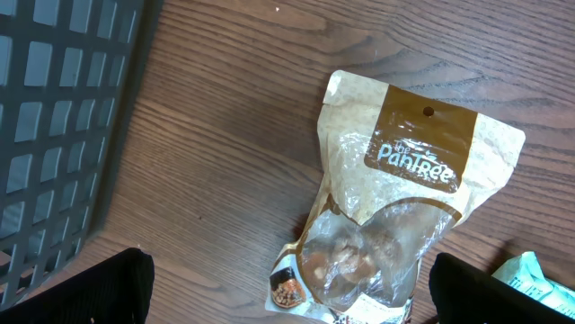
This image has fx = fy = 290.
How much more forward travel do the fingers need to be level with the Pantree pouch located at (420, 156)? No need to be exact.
5 inches

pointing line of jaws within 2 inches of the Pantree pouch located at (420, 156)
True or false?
false

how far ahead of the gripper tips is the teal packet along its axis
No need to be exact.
4 inches

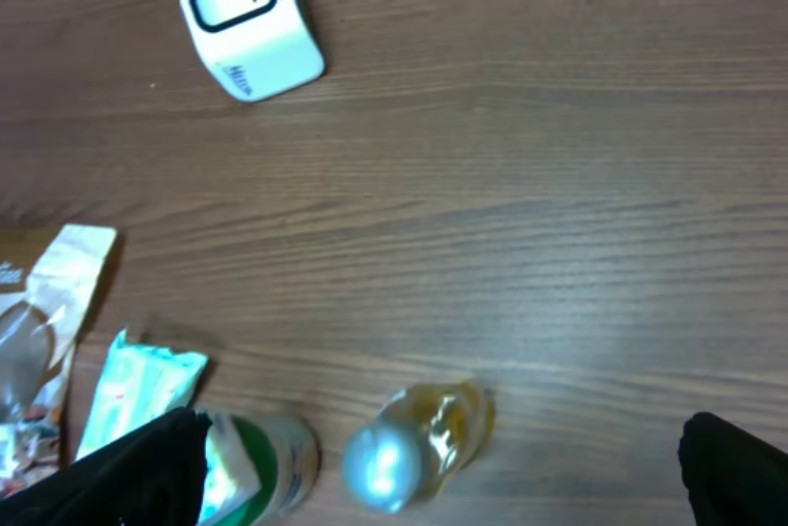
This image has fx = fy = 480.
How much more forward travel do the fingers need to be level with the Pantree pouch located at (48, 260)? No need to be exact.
11 inches

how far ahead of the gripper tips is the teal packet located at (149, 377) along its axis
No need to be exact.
8 inches

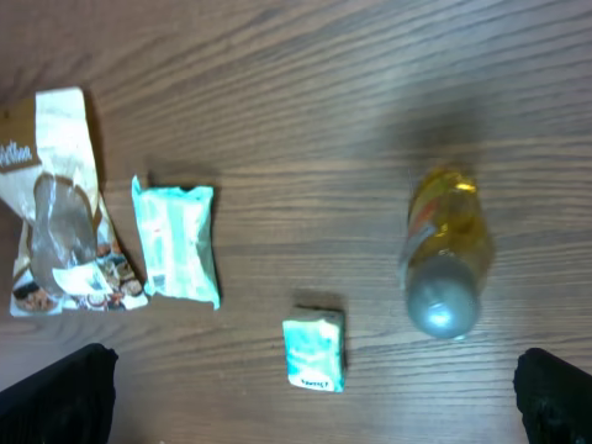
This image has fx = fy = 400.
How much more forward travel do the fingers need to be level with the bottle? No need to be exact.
4 inches

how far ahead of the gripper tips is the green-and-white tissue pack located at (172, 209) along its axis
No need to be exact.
10 inches

